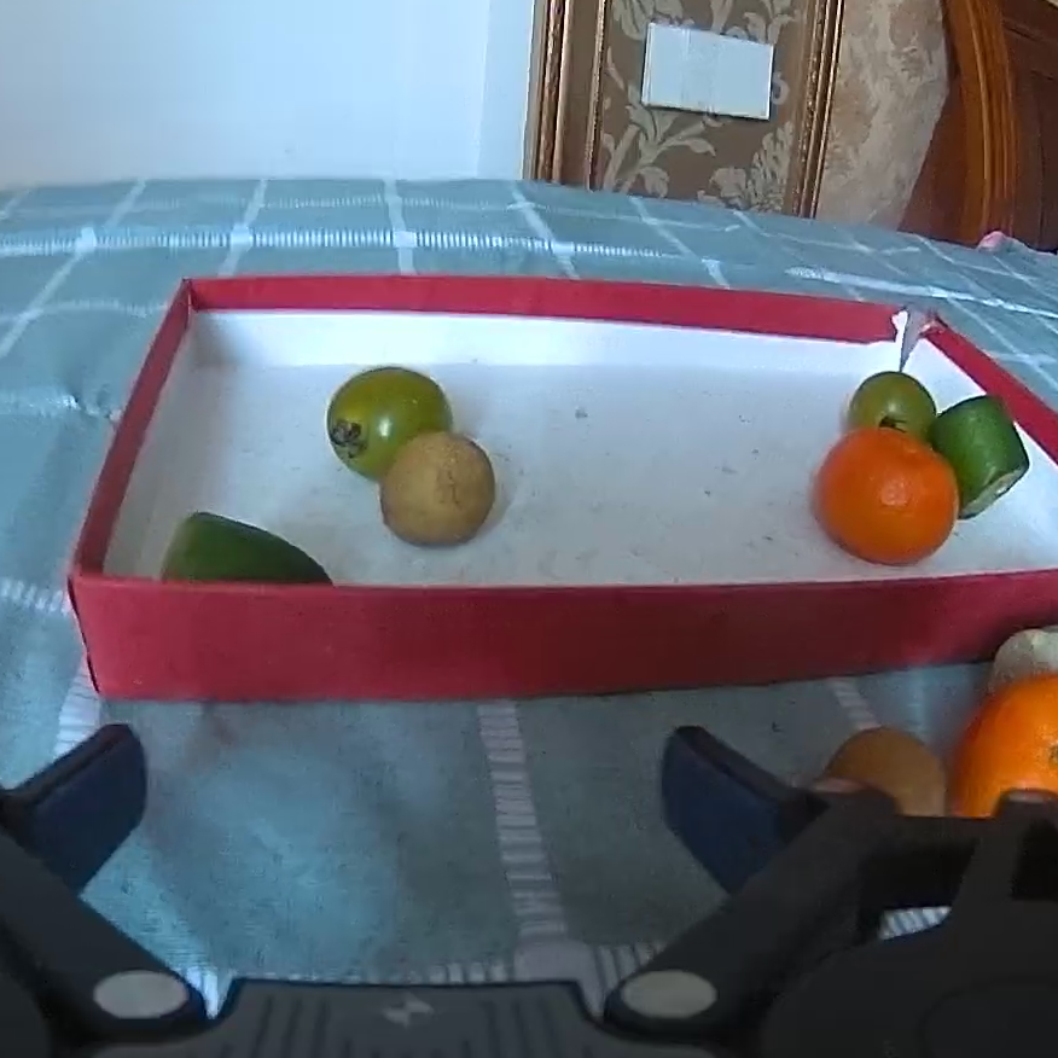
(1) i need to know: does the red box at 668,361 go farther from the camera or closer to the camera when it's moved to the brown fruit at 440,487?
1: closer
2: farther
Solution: 1
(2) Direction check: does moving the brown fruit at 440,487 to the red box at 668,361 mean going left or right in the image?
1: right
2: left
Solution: 1
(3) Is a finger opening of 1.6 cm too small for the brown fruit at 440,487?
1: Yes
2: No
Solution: 1
